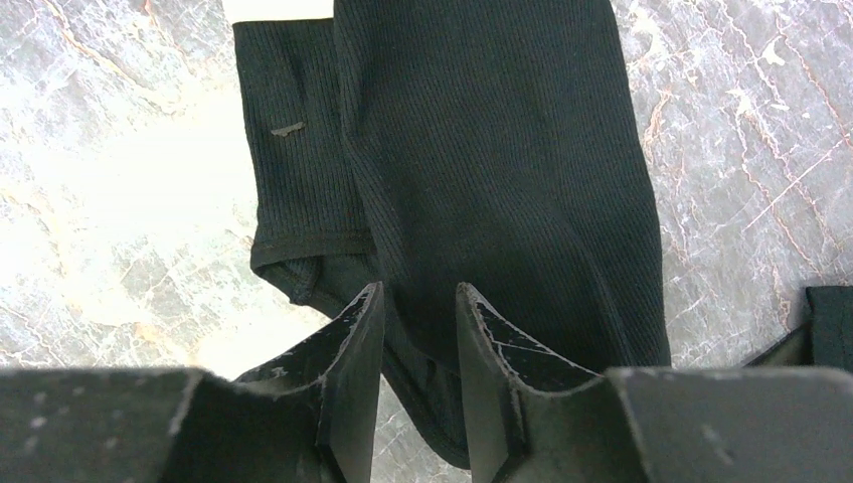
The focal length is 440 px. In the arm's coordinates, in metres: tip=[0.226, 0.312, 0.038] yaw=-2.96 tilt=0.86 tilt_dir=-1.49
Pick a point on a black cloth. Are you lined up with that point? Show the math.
Black cloth: pixel (454, 173)
Going straight down, the gripper lands at: (416, 287)
Error right in the picture ≈ 0.015 m
Error up in the picture ≈ 0.042 m
Picture right, in the arm's axes = (cos(yaw), sin(yaw)) = (cos(-2.96), sin(-2.96)) = (-0.984, -0.181)
Picture up, in the arm's axes = (-sin(yaw), cos(yaw)) = (0.181, -0.984)
Move = error right × picture right + error up × picture up = 0.015 × (-0.984, -0.181) + 0.042 × (0.181, -0.984) = (-0.007, -0.044) m
Target = tip + move = (0.226, 0.312) + (-0.007, -0.044) = (0.219, 0.268) m
Distance to move = √((-0.007)² + (-0.044)²) = 0.045 m
Lined up (within 0.02 m)? 0.045 ≥ 0.02, so no
